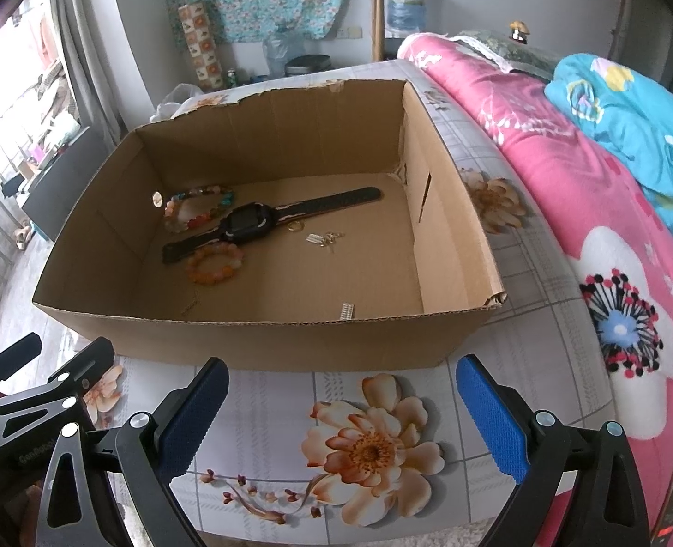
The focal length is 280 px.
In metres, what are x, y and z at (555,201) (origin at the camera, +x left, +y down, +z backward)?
(-0.246, -0.084, -0.243)

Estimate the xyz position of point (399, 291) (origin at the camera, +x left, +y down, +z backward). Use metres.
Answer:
(-0.051, 0.015, -0.225)

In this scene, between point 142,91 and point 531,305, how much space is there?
1.97m

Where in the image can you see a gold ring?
(296, 227)

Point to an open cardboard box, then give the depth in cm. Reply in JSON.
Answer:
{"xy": [267, 344], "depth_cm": 12.7}

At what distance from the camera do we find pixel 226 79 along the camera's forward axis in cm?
154.1

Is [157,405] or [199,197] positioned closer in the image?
[157,405]

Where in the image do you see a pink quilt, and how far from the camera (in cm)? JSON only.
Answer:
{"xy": [567, 219], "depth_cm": 22.7}

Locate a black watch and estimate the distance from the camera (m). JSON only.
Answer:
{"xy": [249, 221], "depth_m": 0.258}

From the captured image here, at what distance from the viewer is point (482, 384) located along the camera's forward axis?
0.07 m

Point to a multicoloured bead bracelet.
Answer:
[198,208]

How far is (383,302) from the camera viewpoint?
0.726 ft

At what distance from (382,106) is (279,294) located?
0.643ft

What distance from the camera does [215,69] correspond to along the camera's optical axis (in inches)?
55.98

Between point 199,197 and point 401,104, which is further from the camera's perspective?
point 199,197

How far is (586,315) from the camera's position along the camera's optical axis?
6.89 inches

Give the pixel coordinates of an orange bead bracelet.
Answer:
(216, 263)

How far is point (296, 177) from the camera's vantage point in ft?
1.00

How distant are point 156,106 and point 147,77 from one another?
0.22 m

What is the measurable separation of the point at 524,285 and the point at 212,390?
234 mm

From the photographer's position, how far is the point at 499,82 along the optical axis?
398mm

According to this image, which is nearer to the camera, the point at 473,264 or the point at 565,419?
the point at 473,264

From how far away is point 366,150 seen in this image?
0.902 feet
